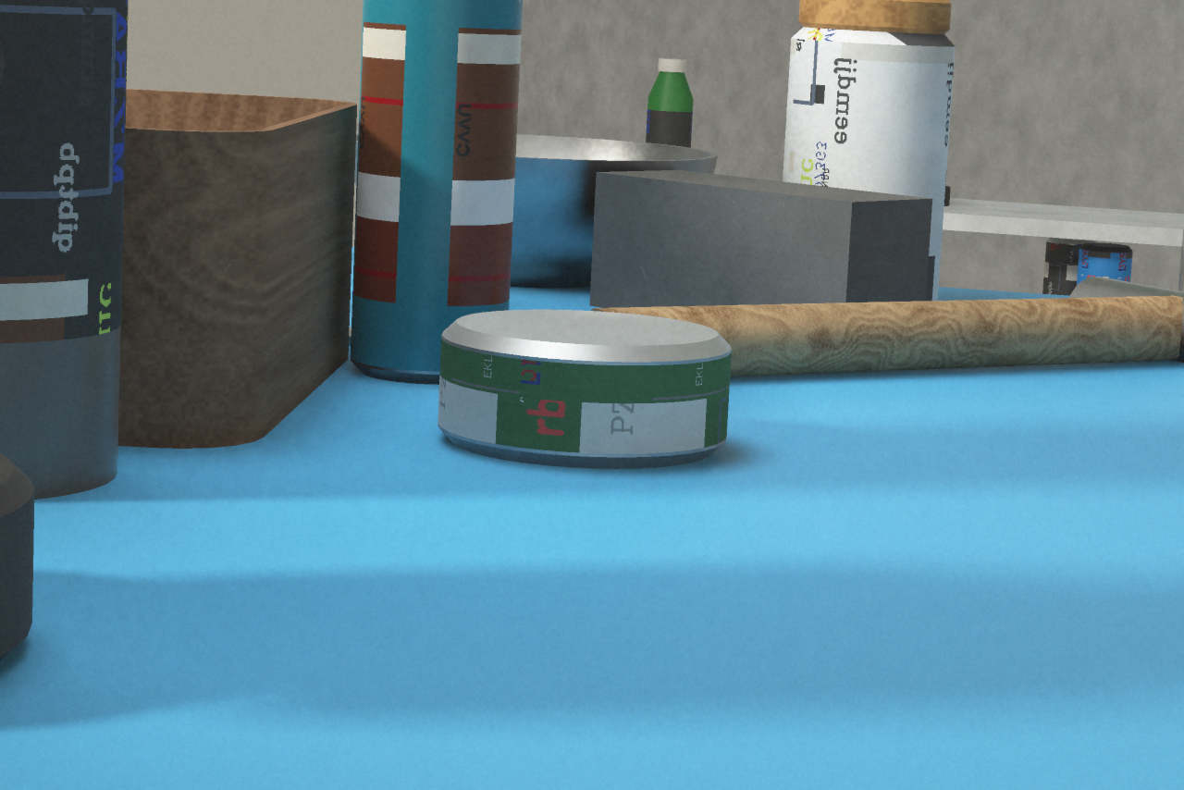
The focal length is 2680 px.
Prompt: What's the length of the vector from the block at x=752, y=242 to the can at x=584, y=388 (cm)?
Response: 32.9

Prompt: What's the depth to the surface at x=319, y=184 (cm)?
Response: 85.2

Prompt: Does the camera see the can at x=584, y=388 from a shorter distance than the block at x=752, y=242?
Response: Yes

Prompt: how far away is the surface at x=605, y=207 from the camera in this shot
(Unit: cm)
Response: 111.5

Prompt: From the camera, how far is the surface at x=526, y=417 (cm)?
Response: 75.0

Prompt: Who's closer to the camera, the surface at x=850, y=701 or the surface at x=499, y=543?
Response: surface at x=850, y=701

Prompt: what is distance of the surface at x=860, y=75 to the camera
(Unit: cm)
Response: 111.1

